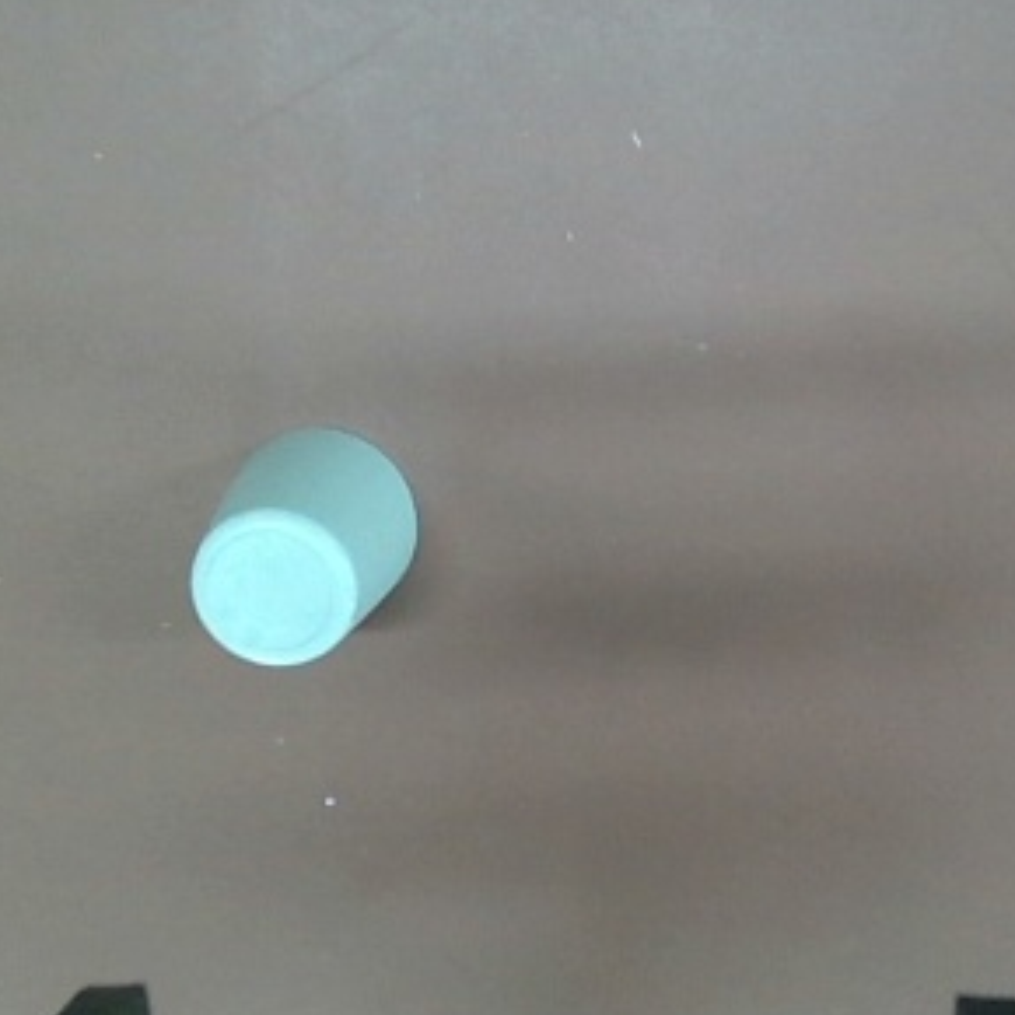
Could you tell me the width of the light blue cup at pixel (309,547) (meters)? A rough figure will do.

Roughly 0.06m

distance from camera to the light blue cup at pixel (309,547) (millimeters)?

Roughly 446mm

